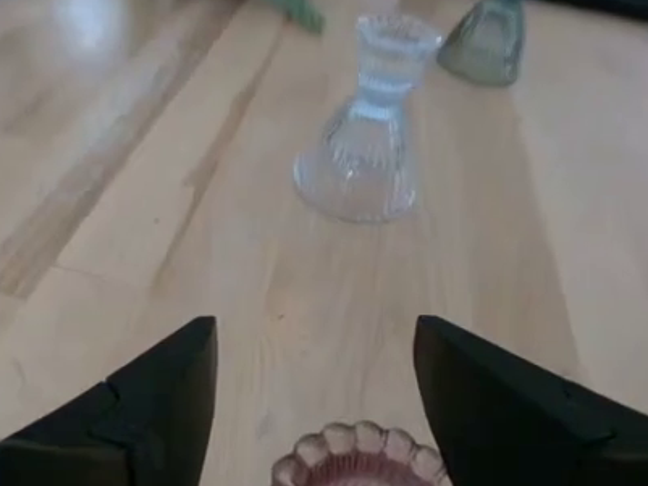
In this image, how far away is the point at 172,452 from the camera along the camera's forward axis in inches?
2.83

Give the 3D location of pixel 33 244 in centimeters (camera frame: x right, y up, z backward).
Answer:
(-13.3, -0.1, -22.5)

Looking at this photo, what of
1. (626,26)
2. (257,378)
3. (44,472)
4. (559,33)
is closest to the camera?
(44,472)

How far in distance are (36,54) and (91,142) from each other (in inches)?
4.63

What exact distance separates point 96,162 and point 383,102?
15.6 centimetres

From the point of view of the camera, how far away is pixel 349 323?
0.230 metres

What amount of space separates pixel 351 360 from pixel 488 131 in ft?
0.750

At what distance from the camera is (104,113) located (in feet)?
1.010

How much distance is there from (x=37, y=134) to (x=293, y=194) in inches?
5.90

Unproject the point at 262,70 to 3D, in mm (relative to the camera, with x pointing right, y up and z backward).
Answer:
(-46, 127, -384)

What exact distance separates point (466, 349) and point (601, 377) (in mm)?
181

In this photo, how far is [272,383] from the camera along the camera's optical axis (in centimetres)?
20.1

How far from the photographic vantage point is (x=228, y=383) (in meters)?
0.197

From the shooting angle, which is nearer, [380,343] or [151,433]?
[151,433]

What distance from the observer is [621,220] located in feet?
1.079

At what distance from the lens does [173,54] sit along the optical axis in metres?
0.378

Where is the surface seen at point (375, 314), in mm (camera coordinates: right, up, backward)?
(22, -32, -238)

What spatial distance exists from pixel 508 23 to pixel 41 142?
1.168 ft

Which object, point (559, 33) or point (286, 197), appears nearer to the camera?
point (286, 197)

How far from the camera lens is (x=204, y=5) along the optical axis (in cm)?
45.6

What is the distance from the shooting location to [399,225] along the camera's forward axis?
0.936ft

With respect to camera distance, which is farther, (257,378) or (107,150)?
(107,150)

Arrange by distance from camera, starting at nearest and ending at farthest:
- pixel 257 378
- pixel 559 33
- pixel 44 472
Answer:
pixel 44 472 < pixel 257 378 < pixel 559 33
